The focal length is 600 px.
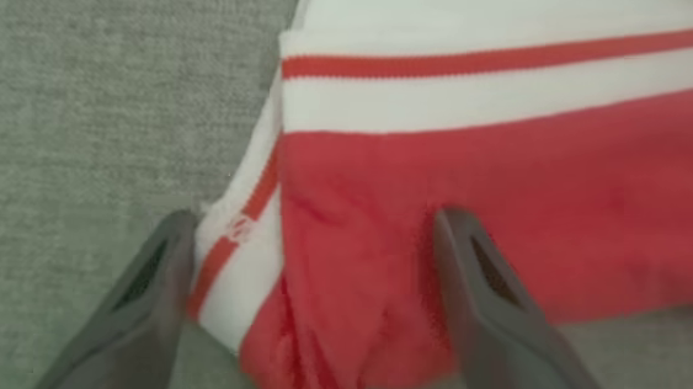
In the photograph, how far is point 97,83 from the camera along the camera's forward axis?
0.343 feet

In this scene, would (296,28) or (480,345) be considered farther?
(296,28)

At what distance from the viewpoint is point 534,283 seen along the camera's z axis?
110 mm

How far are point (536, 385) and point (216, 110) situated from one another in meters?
0.071

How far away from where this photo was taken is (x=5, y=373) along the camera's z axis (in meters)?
0.086

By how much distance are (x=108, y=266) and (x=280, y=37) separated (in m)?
0.054

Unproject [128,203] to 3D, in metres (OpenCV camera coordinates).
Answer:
(-0.037, 0.002, 0.099)

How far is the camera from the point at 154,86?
10.7 centimetres

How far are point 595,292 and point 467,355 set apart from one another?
0.039 meters

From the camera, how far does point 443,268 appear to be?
0.326ft

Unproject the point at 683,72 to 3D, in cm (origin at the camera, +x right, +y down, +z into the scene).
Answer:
(7.4, -2.7, 13.4)

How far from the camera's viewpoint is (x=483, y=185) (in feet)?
0.374

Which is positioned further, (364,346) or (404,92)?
(404,92)

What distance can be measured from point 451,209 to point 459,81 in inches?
1.25

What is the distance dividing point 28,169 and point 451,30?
0.286 ft

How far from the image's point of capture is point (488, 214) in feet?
0.370

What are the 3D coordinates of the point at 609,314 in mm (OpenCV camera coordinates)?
(50, 23, 114)

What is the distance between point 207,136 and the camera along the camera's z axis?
0.347 feet

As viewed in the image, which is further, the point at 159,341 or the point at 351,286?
the point at 351,286

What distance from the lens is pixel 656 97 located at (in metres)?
0.129

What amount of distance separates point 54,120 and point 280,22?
0.046 m
